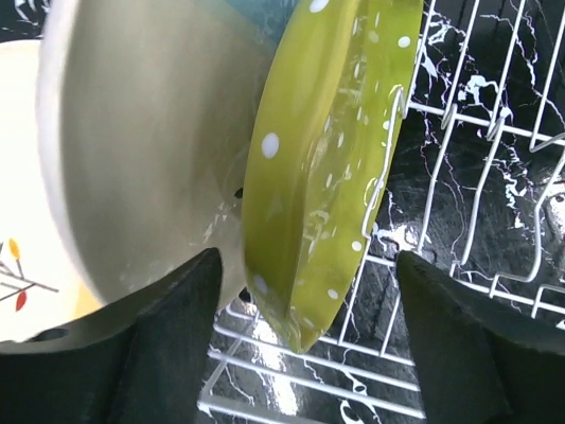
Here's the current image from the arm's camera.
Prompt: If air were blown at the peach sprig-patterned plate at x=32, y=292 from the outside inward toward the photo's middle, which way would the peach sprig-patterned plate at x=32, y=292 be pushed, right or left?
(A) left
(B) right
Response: (B)

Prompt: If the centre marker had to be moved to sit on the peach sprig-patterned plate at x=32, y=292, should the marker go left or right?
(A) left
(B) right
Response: (A)

